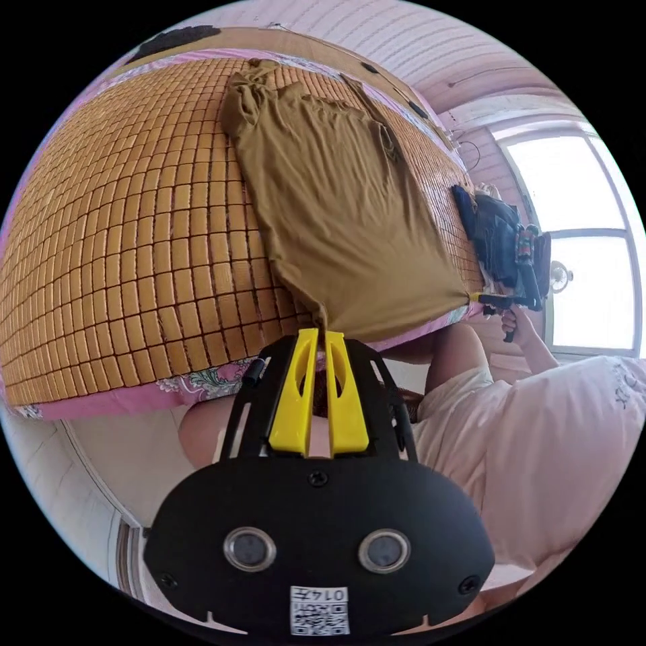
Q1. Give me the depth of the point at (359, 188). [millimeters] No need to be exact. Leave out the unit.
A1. 289

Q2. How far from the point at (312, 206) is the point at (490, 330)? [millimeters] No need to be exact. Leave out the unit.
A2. 1956

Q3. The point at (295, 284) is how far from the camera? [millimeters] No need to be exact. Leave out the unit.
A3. 231

